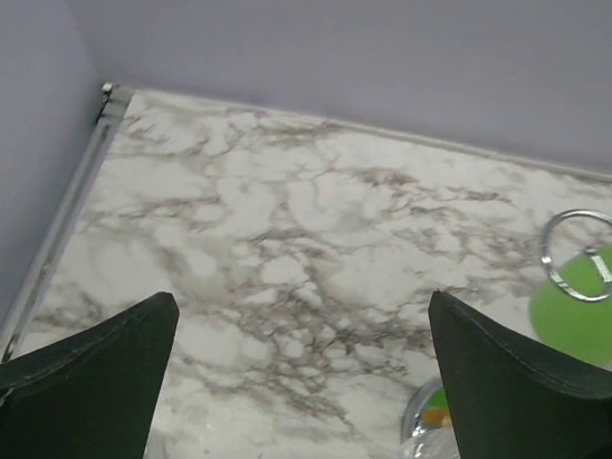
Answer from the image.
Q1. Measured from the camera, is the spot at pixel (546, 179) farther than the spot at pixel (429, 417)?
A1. Yes.

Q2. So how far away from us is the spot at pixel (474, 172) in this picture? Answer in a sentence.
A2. The range from the camera to the spot at pixel (474, 172) is 66.1 cm.

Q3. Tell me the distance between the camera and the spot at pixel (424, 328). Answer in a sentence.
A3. The image puts the spot at pixel (424, 328) at a depth of 53.1 cm.

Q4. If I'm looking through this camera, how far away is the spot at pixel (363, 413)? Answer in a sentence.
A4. The z-distance from the camera to the spot at pixel (363, 413) is 47.6 cm.

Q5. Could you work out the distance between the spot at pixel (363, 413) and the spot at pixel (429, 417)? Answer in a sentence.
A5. The spot at pixel (363, 413) and the spot at pixel (429, 417) are 7.2 cm apart.

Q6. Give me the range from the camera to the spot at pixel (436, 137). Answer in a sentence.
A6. The depth of the spot at pixel (436, 137) is 68.4 cm.

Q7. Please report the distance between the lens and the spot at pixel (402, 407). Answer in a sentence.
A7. Along the camera's viewing axis, the spot at pixel (402, 407) is 48.4 cm out.

